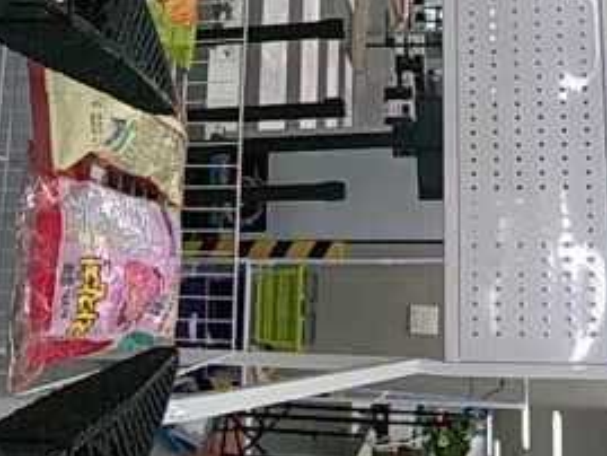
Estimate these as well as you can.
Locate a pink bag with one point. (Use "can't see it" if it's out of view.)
x=113, y=269
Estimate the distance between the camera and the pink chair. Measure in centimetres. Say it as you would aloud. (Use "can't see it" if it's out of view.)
can't see it
